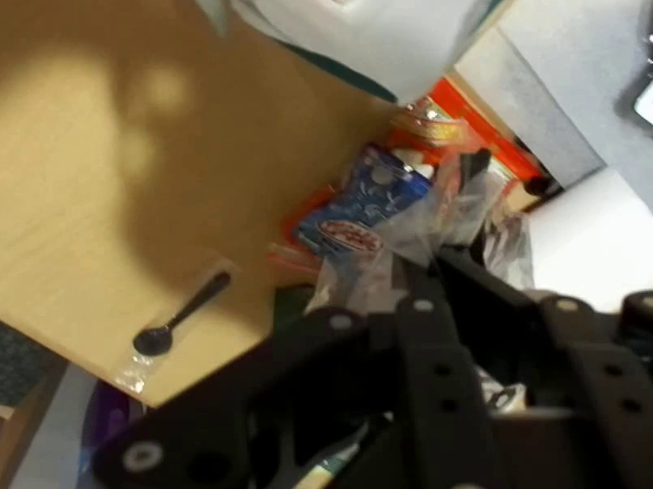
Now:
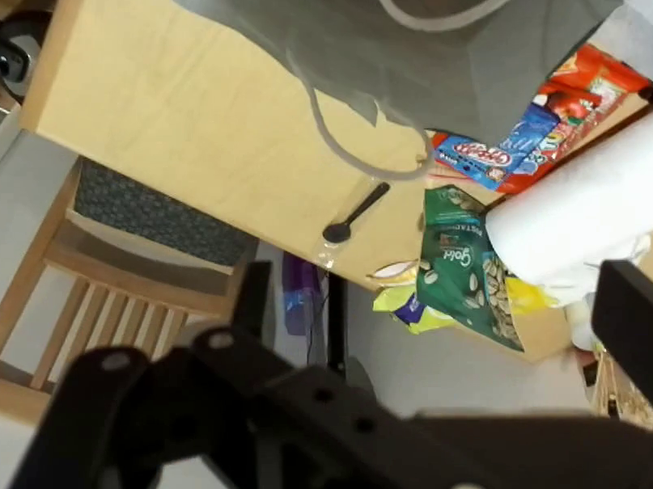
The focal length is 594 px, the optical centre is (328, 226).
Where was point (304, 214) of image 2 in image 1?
[110, 311]
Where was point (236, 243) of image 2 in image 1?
[23, 373]
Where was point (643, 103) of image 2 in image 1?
[532, 197]
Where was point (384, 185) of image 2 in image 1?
[223, 276]
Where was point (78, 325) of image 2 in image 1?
out of view
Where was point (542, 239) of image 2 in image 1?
hidden
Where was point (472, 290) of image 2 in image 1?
hidden
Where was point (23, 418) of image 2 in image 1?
out of view
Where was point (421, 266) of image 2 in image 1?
hidden
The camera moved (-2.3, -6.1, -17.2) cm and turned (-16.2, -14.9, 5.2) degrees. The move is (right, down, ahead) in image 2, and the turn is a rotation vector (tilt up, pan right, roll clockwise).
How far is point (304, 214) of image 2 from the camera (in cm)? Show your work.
Match in image 1: (110, 311)
Lens distortion: small
Corrected for the turn = (110, 311) rotated by (16.2, 14.9, -5.2) degrees = (275, 153)
Shift in y = 153 − 214 = -61 px
Pixels from centre = 153 − 226 = -73 px
Depth = (focal length × move down − pixels from centre × move ahead) / shift = (594 × (-6.1) − (-73) × (-17.2)) / (-61) = (-3623.4 − 1255.6) / (-61) = -4879 / (-61) = 80.0 cm
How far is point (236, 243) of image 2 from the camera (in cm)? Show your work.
Match in image 1: (23, 373)
Lens distortion: small
Corrected for the turn = (23, 373) rotated by (16.2, 14.9, -5.2) degrees = (211, 214)
Shift in y = 214 − 243 = -29 px
Pixels from centre = 214 − 226 = -12 px
Depth = (focal length × move down − pixels from centre × move ahead) / shift = (594 × (-6.1) − (-12) × (-17.2)) / (-29) = (-3623.4 − 206.4) / (-29) = -3829.8 / (-29) = 132.1 cm
